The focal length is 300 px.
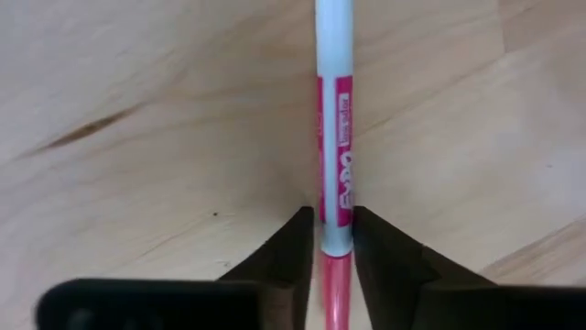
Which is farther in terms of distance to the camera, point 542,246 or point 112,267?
point 542,246

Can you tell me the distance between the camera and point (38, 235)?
88 mm

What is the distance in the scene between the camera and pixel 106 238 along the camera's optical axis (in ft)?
0.307

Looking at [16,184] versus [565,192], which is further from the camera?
[565,192]

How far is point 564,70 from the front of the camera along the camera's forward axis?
0.101 metres

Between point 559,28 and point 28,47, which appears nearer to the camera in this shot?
point 28,47

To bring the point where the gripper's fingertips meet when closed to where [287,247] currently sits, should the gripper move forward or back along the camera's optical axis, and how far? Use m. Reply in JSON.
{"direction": "back", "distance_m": 0.035}

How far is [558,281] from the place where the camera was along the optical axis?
0.498 feet

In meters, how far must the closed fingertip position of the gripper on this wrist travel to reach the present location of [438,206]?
0.047

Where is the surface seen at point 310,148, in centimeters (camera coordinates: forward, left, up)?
(9.6, -0.5, 0.6)

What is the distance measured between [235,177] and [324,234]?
1.41 inches

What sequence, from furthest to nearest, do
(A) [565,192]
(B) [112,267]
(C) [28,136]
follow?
(A) [565,192], (B) [112,267], (C) [28,136]

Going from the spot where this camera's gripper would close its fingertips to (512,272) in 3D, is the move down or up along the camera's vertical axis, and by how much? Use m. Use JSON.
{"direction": "down", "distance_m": 0.032}

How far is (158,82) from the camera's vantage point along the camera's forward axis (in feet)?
0.257

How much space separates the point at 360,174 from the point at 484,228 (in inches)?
2.67

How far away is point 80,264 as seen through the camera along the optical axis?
0.095 m

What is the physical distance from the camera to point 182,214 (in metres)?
0.096

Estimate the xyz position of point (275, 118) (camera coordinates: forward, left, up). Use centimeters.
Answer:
(8.9, 0.6, 1.5)

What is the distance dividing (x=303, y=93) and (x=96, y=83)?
0.055 m

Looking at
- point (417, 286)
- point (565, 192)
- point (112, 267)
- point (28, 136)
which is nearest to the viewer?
point (417, 286)

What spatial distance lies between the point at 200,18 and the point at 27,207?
7.3 centimetres

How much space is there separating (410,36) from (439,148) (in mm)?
41

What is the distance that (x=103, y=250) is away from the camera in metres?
0.095

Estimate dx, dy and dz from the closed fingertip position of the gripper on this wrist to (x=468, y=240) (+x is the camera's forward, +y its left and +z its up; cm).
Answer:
(1.8, -6.5, -1.3)

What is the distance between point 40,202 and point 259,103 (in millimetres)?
69

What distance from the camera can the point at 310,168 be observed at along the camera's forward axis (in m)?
0.099

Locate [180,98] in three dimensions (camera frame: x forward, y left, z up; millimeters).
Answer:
(81, 32, 19)
